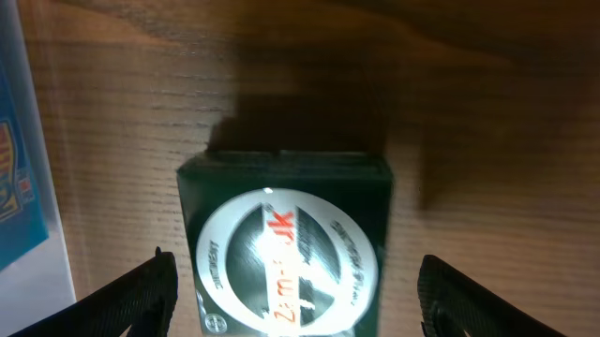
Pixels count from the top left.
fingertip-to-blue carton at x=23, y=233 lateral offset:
10.0 centimeters to the left
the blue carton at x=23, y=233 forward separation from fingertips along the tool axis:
1.7 centimeters
